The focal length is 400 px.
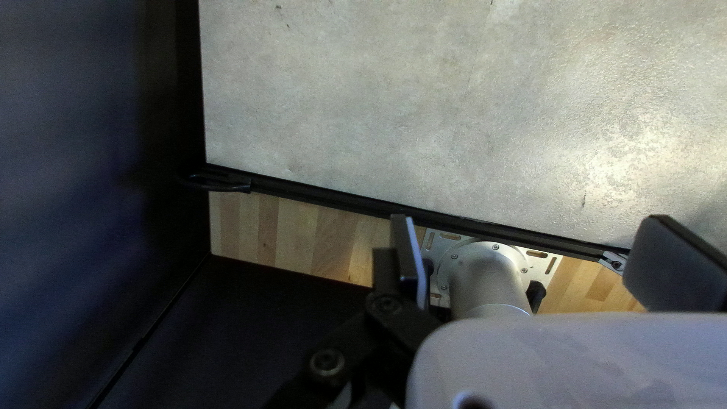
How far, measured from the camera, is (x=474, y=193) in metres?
0.501

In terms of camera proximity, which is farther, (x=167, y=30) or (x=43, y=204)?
(x=167, y=30)

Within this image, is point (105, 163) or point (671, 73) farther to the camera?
point (105, 163)

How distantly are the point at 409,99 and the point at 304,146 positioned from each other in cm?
14.2

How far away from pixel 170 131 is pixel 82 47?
226mm

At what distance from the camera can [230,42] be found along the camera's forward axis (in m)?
0.449

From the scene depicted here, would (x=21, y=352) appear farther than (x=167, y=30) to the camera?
No

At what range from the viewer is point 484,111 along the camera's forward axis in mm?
451

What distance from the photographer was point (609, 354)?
72 millimetres

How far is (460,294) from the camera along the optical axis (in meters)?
0.486

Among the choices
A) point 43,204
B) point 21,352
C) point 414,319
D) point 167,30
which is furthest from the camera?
point 167,30

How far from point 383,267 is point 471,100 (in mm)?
370

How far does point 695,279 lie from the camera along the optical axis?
120 mm

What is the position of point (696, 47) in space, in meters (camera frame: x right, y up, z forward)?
(0.333, 0.164, 0.395)

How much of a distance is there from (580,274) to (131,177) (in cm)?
66.7

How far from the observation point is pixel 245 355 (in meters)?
0.795

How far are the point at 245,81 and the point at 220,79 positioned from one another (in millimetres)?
30

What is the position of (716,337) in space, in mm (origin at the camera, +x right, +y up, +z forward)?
(67, -24, 75)

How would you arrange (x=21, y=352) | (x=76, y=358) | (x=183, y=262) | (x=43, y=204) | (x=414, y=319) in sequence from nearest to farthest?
(x=414, y=319)
(x=43, y=204)
(x=21, y=352)
(x=76, y=358)
(x=183, y=262)

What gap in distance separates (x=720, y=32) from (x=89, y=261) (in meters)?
0.800

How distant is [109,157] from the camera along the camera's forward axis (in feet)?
1.782

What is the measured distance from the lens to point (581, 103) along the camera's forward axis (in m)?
0.433

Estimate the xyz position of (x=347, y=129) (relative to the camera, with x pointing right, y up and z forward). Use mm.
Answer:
(-17, 101, 481)
